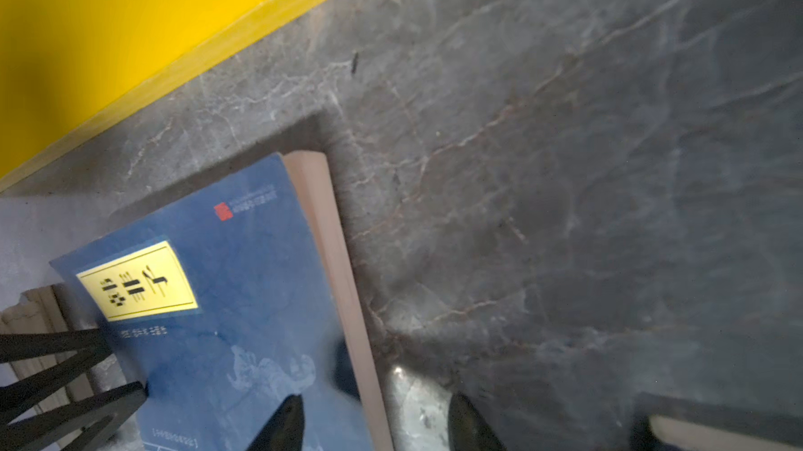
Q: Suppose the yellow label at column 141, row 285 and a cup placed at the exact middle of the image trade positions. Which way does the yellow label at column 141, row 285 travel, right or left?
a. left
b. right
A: b. right
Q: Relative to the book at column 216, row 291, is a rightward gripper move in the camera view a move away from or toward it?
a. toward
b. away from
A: b. away from
